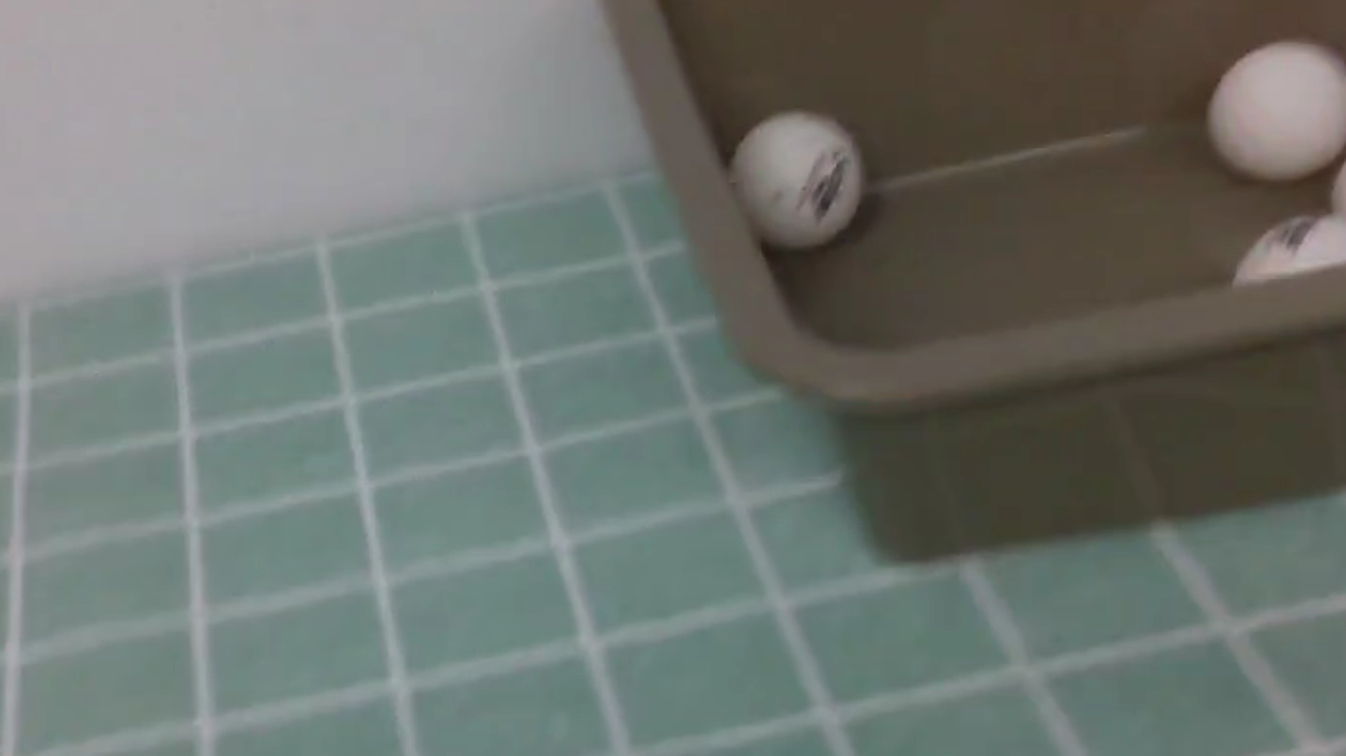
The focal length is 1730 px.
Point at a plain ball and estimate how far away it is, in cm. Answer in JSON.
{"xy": [1287, 95], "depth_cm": 52.9}
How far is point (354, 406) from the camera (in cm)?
52.8
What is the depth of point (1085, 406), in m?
0.410
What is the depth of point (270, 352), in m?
0.551
